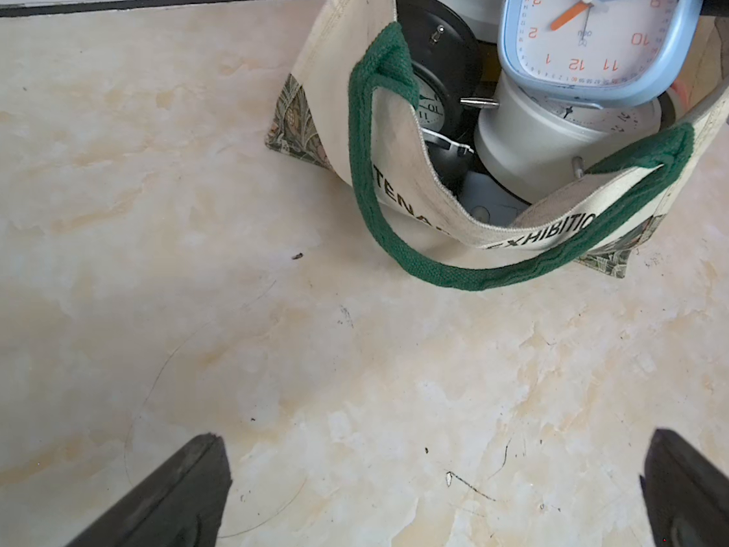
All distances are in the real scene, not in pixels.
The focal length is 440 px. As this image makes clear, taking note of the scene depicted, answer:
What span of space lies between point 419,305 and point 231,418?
0.144 metres

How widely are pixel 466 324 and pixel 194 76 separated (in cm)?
31.8

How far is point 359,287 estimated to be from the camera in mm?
340

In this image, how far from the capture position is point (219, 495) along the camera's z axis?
0.114 m

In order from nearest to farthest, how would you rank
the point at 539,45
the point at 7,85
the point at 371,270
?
the point at 539,45, the point at 371,270, the point at 7,85

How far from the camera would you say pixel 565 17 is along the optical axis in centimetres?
19.6

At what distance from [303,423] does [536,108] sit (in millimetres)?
235

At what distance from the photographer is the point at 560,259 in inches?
8.61

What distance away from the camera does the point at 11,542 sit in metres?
0.265

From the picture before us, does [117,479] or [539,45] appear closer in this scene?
[539,45]

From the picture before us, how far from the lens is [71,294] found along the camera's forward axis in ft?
1.034

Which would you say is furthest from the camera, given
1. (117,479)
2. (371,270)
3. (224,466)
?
(371,270)

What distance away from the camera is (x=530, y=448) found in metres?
0.307

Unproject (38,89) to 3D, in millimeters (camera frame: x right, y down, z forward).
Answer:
(-258, -141, 376)

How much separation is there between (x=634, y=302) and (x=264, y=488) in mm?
323

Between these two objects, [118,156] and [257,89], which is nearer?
[118,156]

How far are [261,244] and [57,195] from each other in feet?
0.470

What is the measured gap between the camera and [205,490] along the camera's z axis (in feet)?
0.349

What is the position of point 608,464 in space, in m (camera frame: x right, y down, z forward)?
(0.176, 0.128, 0.309)

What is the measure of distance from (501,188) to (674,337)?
0.218 meters

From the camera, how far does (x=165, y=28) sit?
424 mm

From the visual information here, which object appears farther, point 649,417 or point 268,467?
point 649,417

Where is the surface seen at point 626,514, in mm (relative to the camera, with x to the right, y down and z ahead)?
(181, 154, 297)
